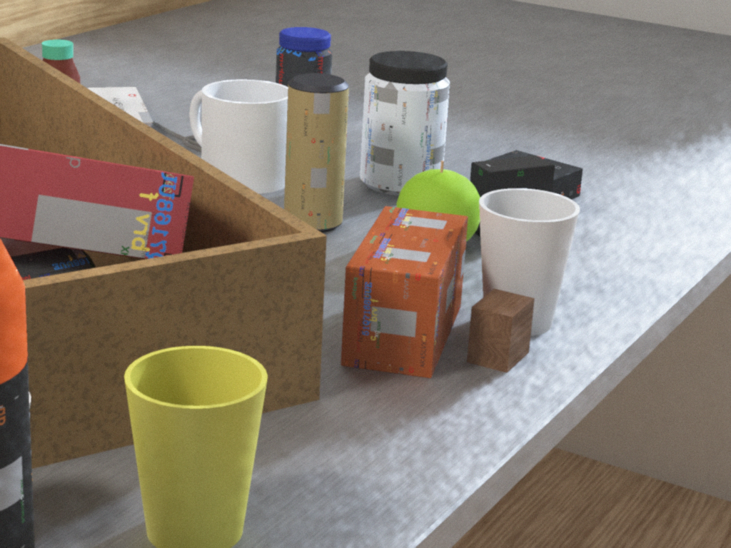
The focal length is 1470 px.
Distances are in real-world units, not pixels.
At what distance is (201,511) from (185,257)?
17.9 cm

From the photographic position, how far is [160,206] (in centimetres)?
97.1

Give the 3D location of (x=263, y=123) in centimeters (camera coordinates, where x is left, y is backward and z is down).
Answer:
(9.6, -137.6, -14.0)

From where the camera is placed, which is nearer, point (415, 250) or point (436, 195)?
point (415, 250)

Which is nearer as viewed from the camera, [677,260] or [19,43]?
[677,260]

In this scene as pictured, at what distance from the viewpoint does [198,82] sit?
1.770m

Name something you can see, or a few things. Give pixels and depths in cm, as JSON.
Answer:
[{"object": "block", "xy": [500, 330], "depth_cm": 105.4}, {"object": "can", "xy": [316, 149], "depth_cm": 127.7}]

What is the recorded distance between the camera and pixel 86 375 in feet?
2.952

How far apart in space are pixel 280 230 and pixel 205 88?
45.3 cm

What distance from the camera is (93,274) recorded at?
2.892 feet

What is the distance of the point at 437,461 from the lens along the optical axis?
937 mm

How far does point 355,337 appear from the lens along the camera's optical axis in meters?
1.048

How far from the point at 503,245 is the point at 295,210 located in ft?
0.877

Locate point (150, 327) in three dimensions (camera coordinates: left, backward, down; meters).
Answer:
(0.133, -0.913, 0.033)

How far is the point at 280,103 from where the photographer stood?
4.531ft

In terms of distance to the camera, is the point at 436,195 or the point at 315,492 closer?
the point at 315,492

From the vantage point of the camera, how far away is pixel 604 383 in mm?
1089

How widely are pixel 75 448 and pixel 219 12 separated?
1321 millimetres
